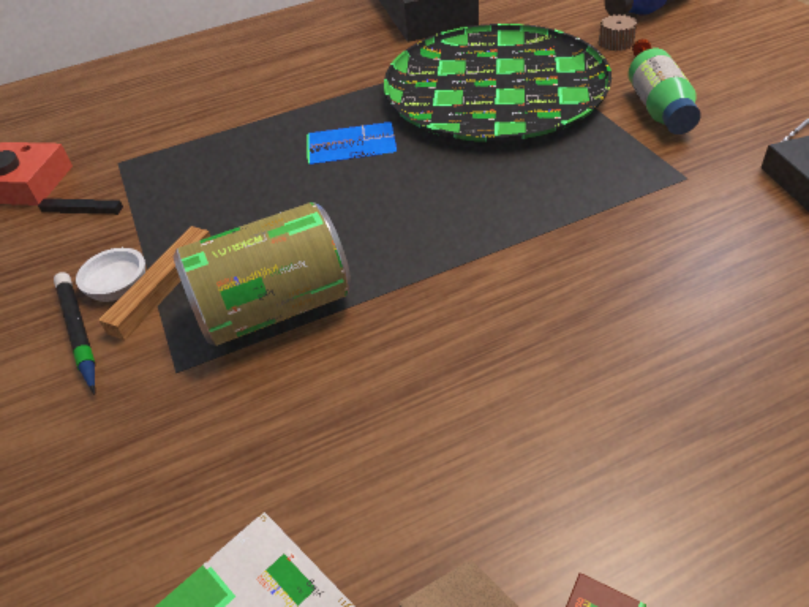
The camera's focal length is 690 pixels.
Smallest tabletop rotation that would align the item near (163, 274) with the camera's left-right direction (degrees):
65
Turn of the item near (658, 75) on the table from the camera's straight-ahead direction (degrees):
0
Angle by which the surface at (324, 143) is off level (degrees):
0
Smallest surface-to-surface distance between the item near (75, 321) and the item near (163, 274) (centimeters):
1.3
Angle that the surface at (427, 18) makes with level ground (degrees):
90
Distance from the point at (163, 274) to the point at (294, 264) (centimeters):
13.5
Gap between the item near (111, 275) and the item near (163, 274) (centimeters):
0.6
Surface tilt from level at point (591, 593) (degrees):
0
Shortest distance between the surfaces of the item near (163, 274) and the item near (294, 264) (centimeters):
3.2
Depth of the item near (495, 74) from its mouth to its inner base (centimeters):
1.3
